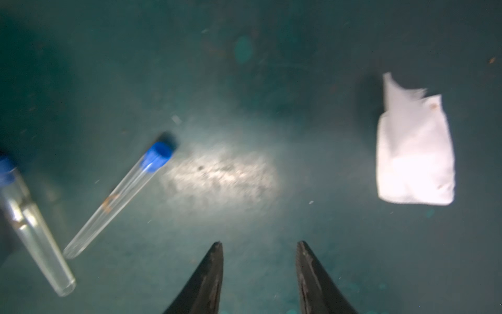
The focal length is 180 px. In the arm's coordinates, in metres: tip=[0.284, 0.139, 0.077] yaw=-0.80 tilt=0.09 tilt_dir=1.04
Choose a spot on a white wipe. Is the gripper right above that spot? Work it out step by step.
White wipe: at (415, 152)
Where the gripper would land: (263, 185)
Gap right in the picture: about 0.115 m
Gap up in the picture: about 0.034 m
Picture right, in the arm's axes = (cos(yaw), sin(yaw)) = (cos(-0.80), sin(-0.80)) = (0.697, -0.717)
Picture up, in the arm's axes = (-sin(yaw), cos(yaw)) = (0.717, 0.697)
Move = gap right * picture right + gap up * picture up = 0.115 * (0.697, -0.717) + 0.034 * (0.717, 0.697) = (0.105, -0.059) m
Goal = tip + move = (0.284, 0.139) + (0.105, -0.059) = (0.389, 0.080) m
Length of the move = sqrt(0.105^2 + (-0.059)^2) = 0.120 m
Lined up (within 0.02 m)? 0.120 >= 0.02, so no
